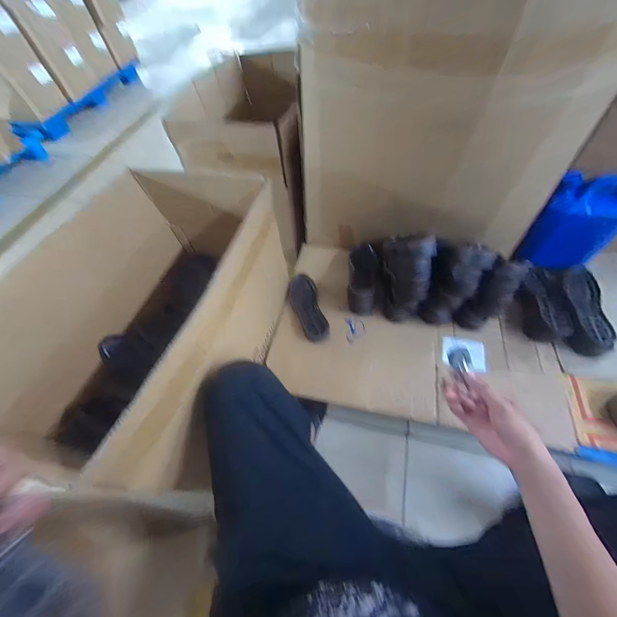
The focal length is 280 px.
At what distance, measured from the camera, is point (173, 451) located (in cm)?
46.0

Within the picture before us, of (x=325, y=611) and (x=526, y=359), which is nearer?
(x=325, y=611)

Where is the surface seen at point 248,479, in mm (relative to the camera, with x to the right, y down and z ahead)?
(-88, 252, 407)

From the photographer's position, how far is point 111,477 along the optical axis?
0.35 metres

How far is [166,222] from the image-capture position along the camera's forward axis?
0.82 m

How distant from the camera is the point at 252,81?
1277 mm

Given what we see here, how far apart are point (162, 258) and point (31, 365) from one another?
39.7 centimetres

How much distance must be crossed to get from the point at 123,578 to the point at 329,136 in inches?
36.61

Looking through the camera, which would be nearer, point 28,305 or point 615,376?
point 28,305

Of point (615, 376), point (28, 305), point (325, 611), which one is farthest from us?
point (615, 376)

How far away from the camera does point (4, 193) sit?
1.78 m

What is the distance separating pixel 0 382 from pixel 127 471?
363 millimetres

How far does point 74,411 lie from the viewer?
0.63 metres

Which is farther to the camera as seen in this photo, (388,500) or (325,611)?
(388,500)

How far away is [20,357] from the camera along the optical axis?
0.55 m

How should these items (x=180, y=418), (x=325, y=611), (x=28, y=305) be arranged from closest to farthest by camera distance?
(x=325, y=611) < (x=180, y=418) < (x=28, y=305)

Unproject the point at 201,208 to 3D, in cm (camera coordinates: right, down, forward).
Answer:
(-35.6, -33.2, 92.0)

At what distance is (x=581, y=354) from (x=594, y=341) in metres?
0.04

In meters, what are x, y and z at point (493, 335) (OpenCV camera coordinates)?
(0.484, 0.071, 0.724)

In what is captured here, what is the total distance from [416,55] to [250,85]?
1.11 m

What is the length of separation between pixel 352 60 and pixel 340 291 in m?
0.55

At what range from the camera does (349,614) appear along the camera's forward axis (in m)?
0.28

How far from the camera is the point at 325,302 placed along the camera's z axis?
2.866 feet
